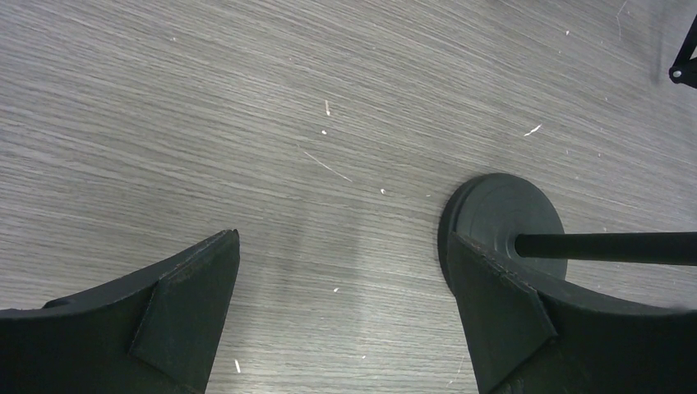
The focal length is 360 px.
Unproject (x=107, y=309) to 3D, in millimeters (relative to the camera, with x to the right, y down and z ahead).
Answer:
(-47, 22, 68)

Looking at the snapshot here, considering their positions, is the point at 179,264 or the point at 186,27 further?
the point at 186,27

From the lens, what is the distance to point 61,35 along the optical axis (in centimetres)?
18.7

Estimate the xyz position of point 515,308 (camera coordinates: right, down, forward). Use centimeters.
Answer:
(4.2, 2.7, 8.9)

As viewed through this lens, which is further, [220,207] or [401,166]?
[401,166]

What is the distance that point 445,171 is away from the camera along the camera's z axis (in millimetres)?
262

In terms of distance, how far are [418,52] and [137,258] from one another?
0.23 meters

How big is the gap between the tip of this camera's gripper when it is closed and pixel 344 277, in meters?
0.08

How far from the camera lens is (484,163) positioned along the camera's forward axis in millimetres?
276

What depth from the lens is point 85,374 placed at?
63mm

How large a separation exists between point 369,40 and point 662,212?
0.34m

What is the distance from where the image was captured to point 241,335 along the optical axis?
0.19 m

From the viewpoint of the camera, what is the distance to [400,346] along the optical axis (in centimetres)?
22.6

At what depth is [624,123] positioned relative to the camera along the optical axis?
1.149 ft

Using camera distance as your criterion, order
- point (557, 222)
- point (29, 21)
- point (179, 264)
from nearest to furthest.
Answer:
1. point (179, 264)
2. point (29, 21)
3. point (557, 222)

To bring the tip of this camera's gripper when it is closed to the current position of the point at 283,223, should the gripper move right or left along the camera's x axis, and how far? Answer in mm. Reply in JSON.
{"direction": "left", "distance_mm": 36}

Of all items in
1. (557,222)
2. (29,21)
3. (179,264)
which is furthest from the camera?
(557,222)

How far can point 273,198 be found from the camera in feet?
0.70

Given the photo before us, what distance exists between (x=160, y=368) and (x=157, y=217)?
0.12 metres

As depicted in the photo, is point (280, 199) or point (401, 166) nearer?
point (280, 199)

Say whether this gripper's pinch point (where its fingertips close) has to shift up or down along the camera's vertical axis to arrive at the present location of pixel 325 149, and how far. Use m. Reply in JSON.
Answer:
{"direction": "up", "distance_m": 0.050}

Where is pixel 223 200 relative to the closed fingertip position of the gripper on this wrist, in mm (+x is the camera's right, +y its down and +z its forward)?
(-69, -17, 53)

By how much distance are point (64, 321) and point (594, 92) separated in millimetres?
422

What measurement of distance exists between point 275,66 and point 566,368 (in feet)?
0.71

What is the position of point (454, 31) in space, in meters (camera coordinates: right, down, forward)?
(0.087, -0.137, 0.288)

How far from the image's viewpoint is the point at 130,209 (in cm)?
18.5

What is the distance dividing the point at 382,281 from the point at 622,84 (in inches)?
13.28
